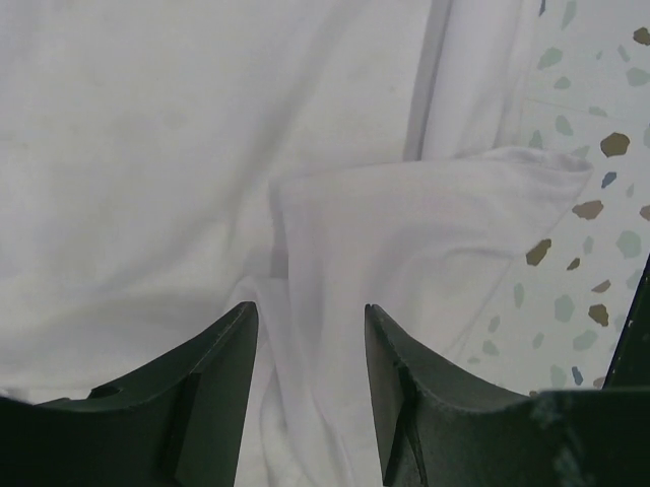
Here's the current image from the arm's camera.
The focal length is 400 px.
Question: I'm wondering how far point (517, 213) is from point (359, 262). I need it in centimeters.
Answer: 10.1

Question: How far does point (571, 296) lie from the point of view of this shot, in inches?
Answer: 10.1

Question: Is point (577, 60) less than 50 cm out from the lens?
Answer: Yes

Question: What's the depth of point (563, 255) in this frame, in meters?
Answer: 0.249

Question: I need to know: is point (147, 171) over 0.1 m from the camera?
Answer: Yes

